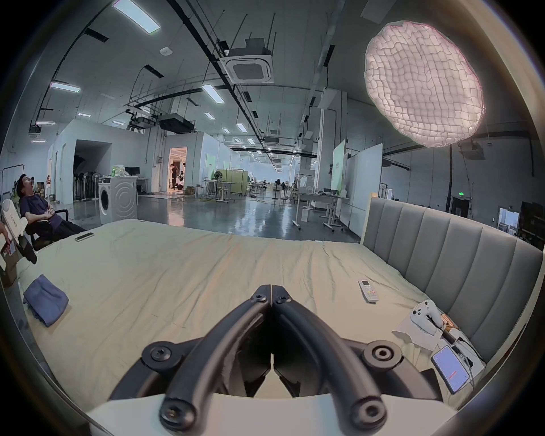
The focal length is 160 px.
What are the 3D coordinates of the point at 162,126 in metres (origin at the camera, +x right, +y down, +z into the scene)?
(-4.854, -4.015, 5.239)

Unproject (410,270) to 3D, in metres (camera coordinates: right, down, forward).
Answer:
(0.647, 0.244, 0.551)

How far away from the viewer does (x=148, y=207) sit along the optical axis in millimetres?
3840

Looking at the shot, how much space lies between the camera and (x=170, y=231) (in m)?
0.938

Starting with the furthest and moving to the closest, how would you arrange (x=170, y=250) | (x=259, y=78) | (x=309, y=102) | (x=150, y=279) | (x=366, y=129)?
1. (x=366, y=129)
2. (x=309, y=102)
3. (x=259, y=78)
4. (x=170, y=250)
5. (x=150, y=279)

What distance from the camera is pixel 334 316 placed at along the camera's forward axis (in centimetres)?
40.4

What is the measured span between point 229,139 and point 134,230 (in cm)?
776.1

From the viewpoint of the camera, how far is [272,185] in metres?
7.068

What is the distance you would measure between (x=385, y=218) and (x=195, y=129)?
26.635 ft

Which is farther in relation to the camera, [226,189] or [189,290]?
[226,189]

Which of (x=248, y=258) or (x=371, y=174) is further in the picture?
(x=371, y=174)

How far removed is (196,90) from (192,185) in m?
4.101

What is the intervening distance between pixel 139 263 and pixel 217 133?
827.5 centimetres

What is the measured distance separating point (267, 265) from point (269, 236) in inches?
78.24

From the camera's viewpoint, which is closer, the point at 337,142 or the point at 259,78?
the point at 259,78

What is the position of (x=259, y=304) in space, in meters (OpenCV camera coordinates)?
(-0.008, 0.049, 0.083)

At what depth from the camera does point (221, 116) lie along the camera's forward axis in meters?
6.392

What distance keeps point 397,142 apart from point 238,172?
8.137m

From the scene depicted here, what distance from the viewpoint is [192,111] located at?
5751 mm

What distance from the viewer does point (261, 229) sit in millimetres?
3023

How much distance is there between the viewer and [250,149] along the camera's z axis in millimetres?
6968

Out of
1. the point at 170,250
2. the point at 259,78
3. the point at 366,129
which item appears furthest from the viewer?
the point at 366,129

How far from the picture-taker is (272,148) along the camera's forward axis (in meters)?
7.336
